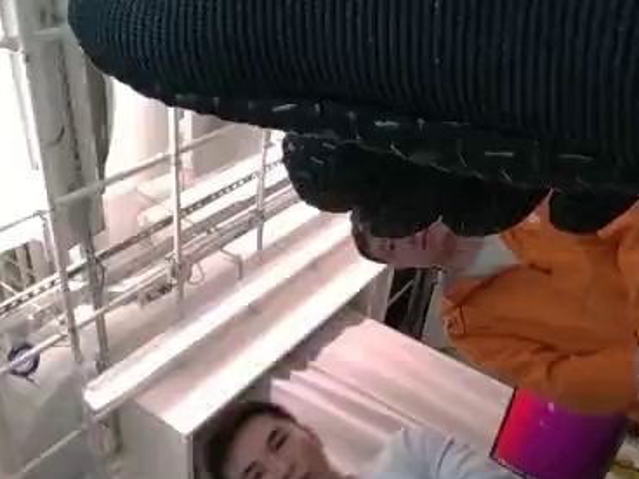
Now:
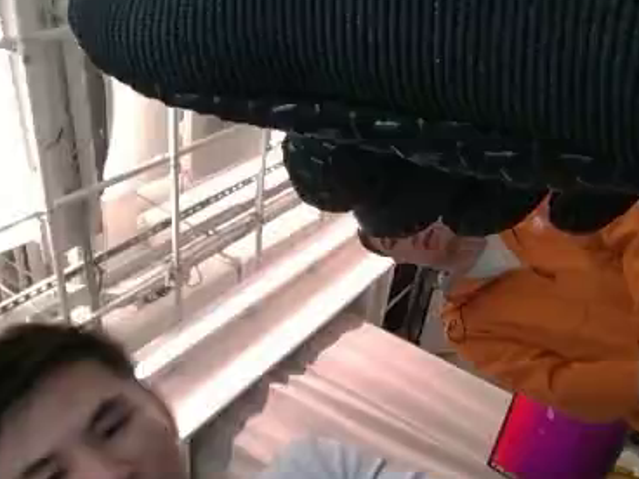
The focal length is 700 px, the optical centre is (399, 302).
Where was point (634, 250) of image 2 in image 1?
[629, 244]
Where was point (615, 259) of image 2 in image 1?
[610, 253]
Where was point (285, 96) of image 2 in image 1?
on the gripper
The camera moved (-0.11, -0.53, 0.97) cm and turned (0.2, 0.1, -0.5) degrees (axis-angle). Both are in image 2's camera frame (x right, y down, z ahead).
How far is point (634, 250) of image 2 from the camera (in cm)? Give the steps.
Match in image 1: (629, 244)
Lens distortion: small
Without the rotation = (629, 244) rotated by (-0.2, -0.1, 0.5) degrees = (628, 248)
Parallax in x = 628 − 634 = -6 px, too small to triangulate
Depth by eye ≈ 115.5 cm
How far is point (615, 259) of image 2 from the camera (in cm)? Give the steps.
Match in image 1: (610, 253)
Lens distortion: small
Without the rotation = (610, 253) rotated by (-0.2, -0.1, 0.5) degrees = (609, 257)
Parallax in x = 609 − 615 = -6 px, too small to triangulate
Depth by eye ≈ 119.5 cm
